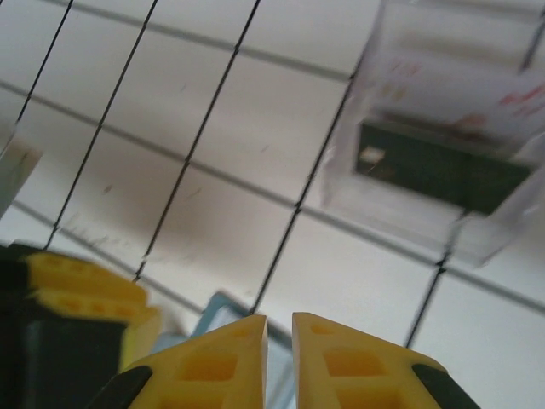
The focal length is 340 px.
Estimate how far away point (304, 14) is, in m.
0.259
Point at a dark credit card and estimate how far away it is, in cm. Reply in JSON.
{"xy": [443, 166], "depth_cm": 18.0}
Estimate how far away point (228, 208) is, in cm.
25.6
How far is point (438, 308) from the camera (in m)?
0.206
